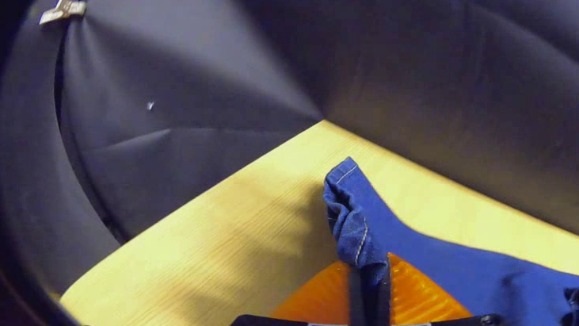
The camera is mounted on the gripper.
The z-distance from the camera to point <382, 131> is 31.0 centimeters.
Along the camera's viewing axis, point <359, 70> is 26.3 centimeters out.
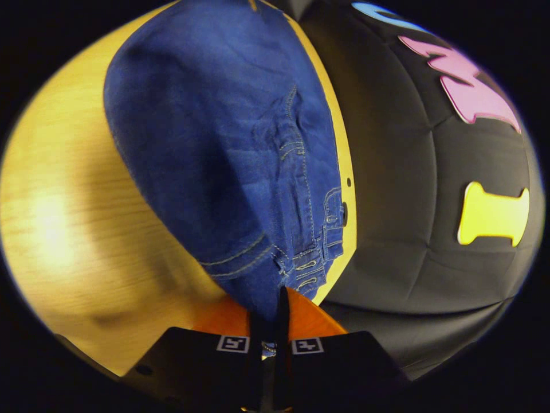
The z-distance from the camera to the waist located at <295, 269> is 15.7 centimeters.
Along the camera's viewing axis, the jeans located at <220, 143> is 10.0 centimeters out.
